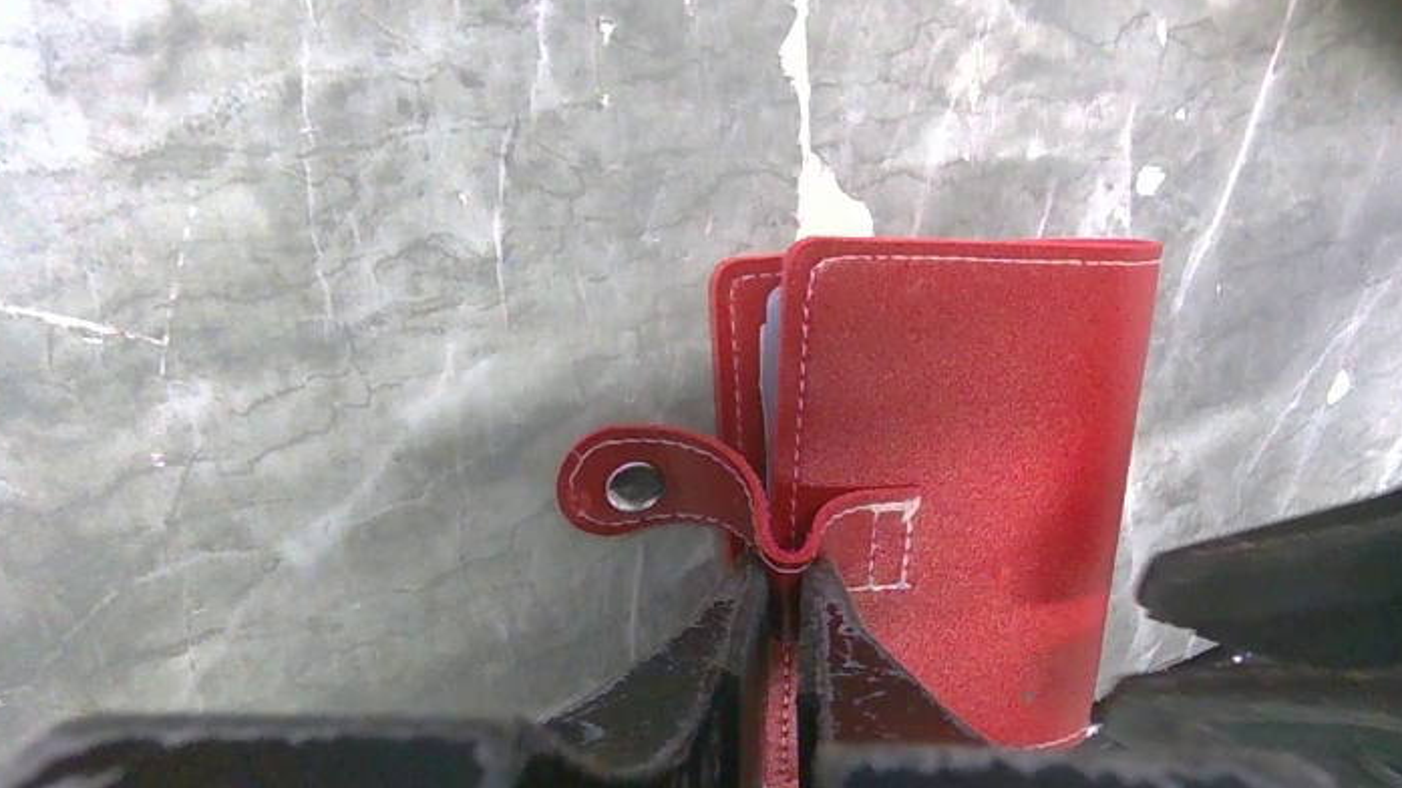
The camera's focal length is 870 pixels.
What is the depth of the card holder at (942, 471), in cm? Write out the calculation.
True span ~ 9.0 cm
Edge pixels: (631, 426), (1121, 500)
Span in pixels = sqrt((1121 - 631)**2 + (500 - 426)**2) = 496 px
Distance = focal length * true span / span in pixels = 870 * 9.0 / 496 = 15.8 cm
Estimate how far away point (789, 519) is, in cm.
14.4
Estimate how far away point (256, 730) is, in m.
0.03
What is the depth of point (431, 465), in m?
0.13
